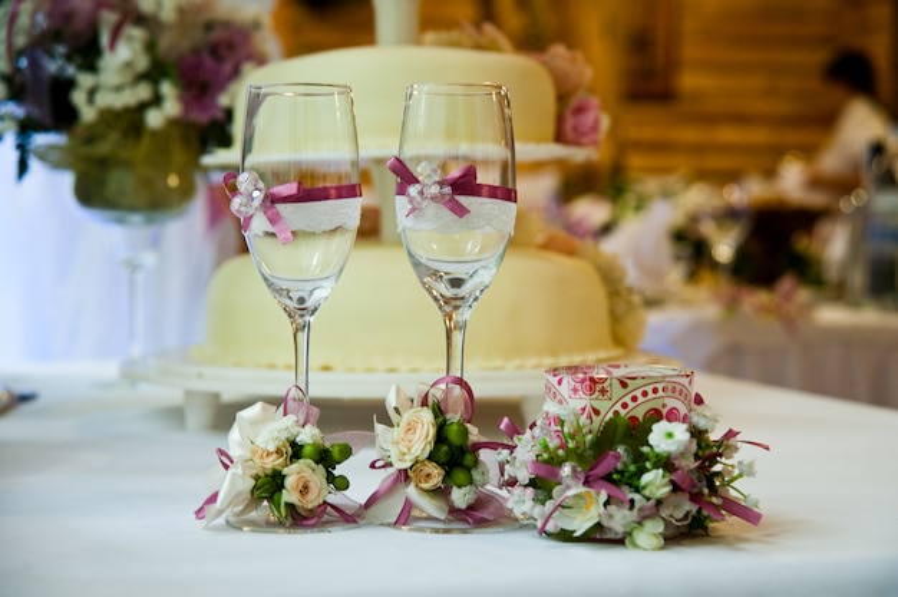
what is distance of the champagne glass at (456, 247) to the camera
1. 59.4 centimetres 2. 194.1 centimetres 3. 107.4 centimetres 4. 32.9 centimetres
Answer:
3
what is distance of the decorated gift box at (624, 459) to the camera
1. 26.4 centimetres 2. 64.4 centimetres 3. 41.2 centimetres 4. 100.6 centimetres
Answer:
4
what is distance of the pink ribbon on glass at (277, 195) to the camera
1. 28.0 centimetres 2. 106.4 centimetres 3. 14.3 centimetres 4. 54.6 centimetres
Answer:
2
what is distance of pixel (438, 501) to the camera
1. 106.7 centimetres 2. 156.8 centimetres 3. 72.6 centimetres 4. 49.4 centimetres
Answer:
1
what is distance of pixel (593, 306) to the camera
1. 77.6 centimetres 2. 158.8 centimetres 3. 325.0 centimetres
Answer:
2
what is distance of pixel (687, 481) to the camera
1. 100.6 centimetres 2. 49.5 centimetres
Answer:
1
